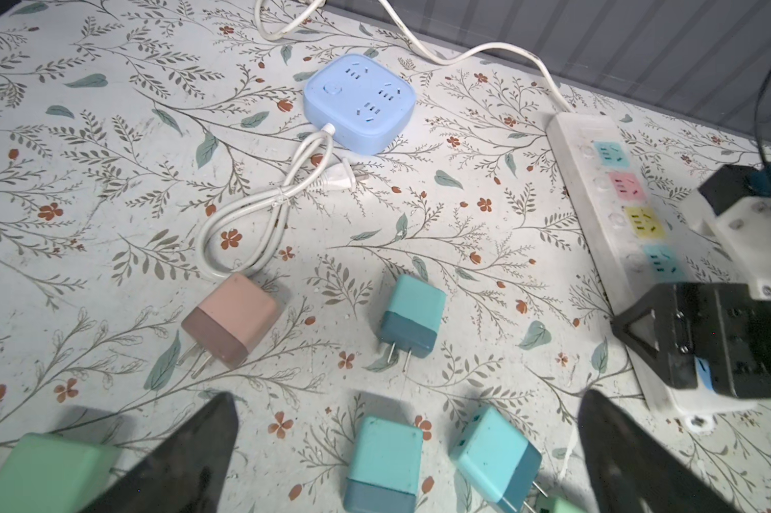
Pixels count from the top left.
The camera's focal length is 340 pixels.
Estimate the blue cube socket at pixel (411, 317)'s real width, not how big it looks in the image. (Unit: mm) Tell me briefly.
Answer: Just about 40 mm.
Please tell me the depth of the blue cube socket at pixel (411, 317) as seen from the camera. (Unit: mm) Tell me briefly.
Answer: 253 mm.
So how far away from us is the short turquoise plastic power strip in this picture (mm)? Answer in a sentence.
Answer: The camera is 348 mm from the short turquoise plastic power strip.
